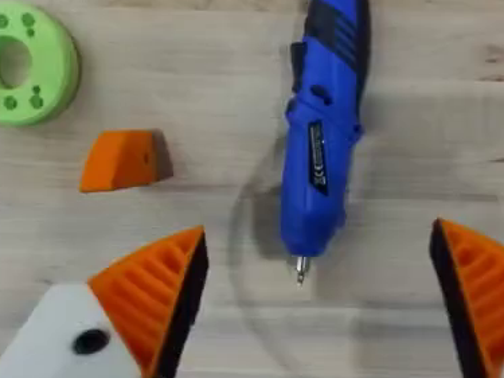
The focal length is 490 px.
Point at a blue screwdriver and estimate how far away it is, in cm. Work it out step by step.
Position in the image: (331, 55)
Endpoints: (289, 128), (362, 133)
Apparent size = √((362 - 289)² + (133 - 128)²) = 73 px
Real size ≈ 5.2 cm
Distance from the camera = focal length × real size / apparent size = 490 × 5.2 / 73 = 34.9 cm
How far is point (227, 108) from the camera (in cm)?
37.5
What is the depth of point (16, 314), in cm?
39.5
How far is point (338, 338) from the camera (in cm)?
39.5
